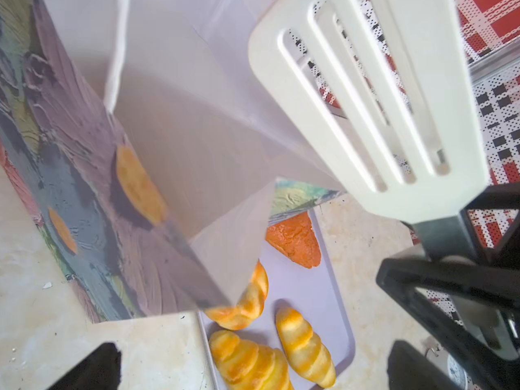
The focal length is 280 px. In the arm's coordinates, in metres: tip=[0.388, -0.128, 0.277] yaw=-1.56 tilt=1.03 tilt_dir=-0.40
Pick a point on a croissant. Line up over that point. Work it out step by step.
Croissant: at (306, 351)
Where the gripper would land: (113, 346)
Gap right in the picture ≈ 0.252 m
Gap up in the picture ≈ -0.011 m
Picture right, in the arm's axes = (cos(yaw), sin(yaw)) = (cos(-1.56), sin(-1.56)) = (0.011, -1.000)
Picture up, in the arm's axes = (-sin(yaw), cos(yaw)) = (1.000, 0.011)
Move = gap right × picture right + gap up × picture up = 0.252 × (0.011, -1.000) + (-0.011) × (1.000, 0.011) = (-0.008, -0.252) m
Target = tip + move = (0.388, -0.128) + (-0.008, -0.252) = (0.380, -0.380) m
Distance to move = √((-0.008)² + (-0.252)²) = 0.252 m
Lined up before moving (within 0.02 m)? 0.252 ≥ 0.02, so no
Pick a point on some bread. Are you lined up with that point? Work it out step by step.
Bread: at (238, 317)
Where the gripper would land: (113, 346)
Gap right in the picture ≈ 0.140 m
Gap up in the picture ≈ 0.029 m
Picture right, in the arm's axes = (cos(yaw), sin(yaw)) = (cos(-1.56), sin(-1.56)) = (0.011, -1.000)
Picture up, in the arm's axes = (-sin(yaw), cos(yaw)) = (1.000, 0.011)
Move = gap right × picture right + gap up × picture up = 0.140 × (0.011, -1.000) + 0.029 × (1.000, 0.011) = (0.031, -0.140) m
Target = tip + move = (0.388, -0.128) + (0.031, -0.140) = (0.419, -0.268) m
Distance to move = √(0.031² + (-0.140)²) = 0.143 m
Lined up (within 0.02 m)? 0.143 ≥ 0.02, so no
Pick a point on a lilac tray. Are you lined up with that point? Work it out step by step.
Lilac tray: at (303, 288)
Where the gripper would land: (113, 346)
Gap right in the picture ≈ 0.282 m
Gap up in the picture ≈ 0.077 m
Picture right, in the arm's axes = (cos(yaw), sin(yaw)) = (cos(-1.56), sin(-1.56)) = (0.011, -1.000)
Picture up, in the arm's axes = (-sin(yaw), cos(yaw)) = (1.000, 0.011)
Move = gap right × picture right + gap up × picture up = 0.282 × (0.011, -1.000) + 0.077 × (1.000, 0.011) = (0.080, -0.281) m
Target = tip + move = (0.388, -0.128) + (0.080, -0.281) = (0.468, -0.409) m
Distance to move = √(0.080² + (-0.281)²) = 0.292 m
Lined up (within 0.02 m)? 0.292 ≥ 0.02, so no
